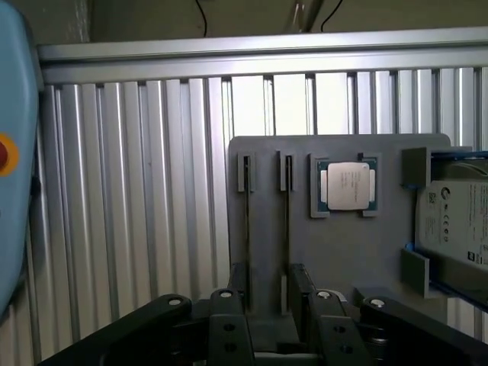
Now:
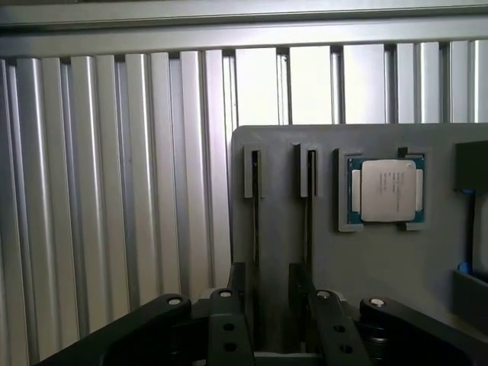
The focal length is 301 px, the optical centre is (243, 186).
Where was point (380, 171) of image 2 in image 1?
[341, 171]
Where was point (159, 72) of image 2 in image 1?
[172, 94]
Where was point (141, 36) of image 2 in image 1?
[158, 67]
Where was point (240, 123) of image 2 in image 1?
[235, 134]
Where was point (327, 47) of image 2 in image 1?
[303, 75]
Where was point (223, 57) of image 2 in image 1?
[222, 82]
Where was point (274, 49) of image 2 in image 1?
[261, 76]
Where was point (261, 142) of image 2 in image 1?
[250, 149]
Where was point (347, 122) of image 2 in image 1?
[318, 132]
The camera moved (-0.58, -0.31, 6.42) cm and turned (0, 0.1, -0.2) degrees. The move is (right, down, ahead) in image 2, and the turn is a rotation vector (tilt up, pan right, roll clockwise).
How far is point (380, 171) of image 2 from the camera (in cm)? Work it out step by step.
In image 1: (341, 171)
Lens distortion: small
Without the rotation = (341, 171) rotated by (0, -0.1, 0.2) degrees = (340, 171)
Disparity in x = 340 - 380 = -40 px
Pixels from centre = 340 - 243 = 97 px
Depth = (focal length · move right - pixels from centre · move ahead) / disparity = (301 · (-0.58) - 97 · 6.42) / (-40) = (-174.58 - 622.74) / (-40) = -797.32 / (-40) = 19.9 cm
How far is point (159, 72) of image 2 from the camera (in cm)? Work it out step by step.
In image 1: (172, 94)
Lens distortion: small
Without the rotation = (172, 94) rotated by (0, -0.1, 0.2) degrees = (172, 94)
Disparity in y = 94 - 72 = 22 px
Pixels from centre = 94 - 186 = -92 px
Depth = (focal length · move down - pixels from centre · move ahead) / disparity = (301 · (-0.31) - (-92) · 6.42) / 22 = (-93.31 - (-590.64)) / 22 = 497.33 / 22 = 22.6 cm
